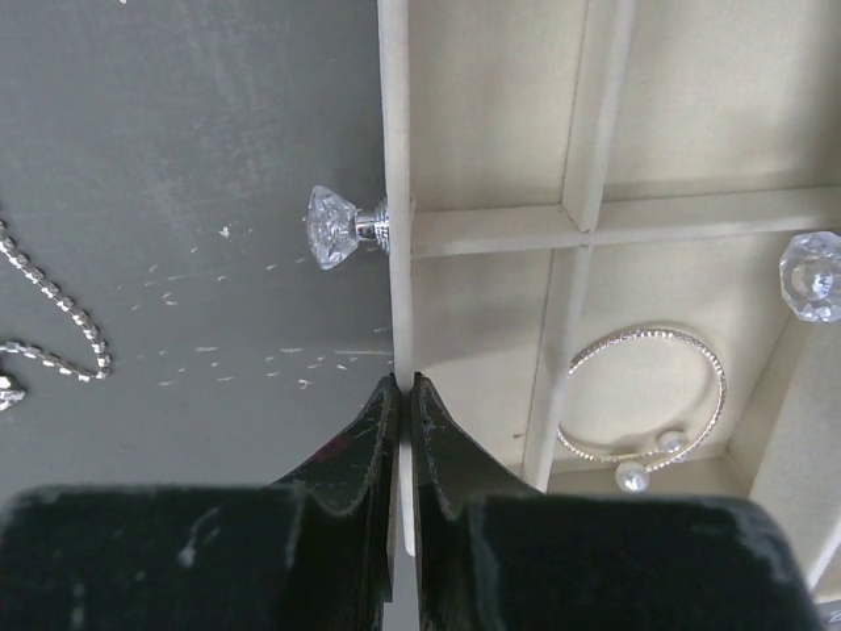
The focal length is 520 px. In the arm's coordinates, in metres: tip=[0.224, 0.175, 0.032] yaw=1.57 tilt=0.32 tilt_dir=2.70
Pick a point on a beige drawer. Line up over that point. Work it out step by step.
Beige drawer: pixel (486, 105)
Where the gripper would land: (398, 344)
Error right in the picture ≈ 0.021 m
Error up in the picture ≈ 0.075 m
Picture right, in the arm's axes = (cos(yaw), sin(yaw)) = (cos(1.57), sin(1.57)) = (0.001, 1.000)
Picture up, in the arm's axes = (-sin(yaw), cos(yaw)) = (-1.000, 0.001)
Move = error right × picture right + error up × picture up = 0.021 × (0.001, 1.000) + 0.075 × (-1.000, 0.001) = (-0.075, 0.021) m
Target = tip + move = (0.224, 0.175) + (-0.075, 0.021) = (0.149, 0.196) m
Length of the move = √((-0.075)² + 0.021²) = 0.078 m
Already lined up (within 0.02 m)? 0.078 ≥ 0.02, so no
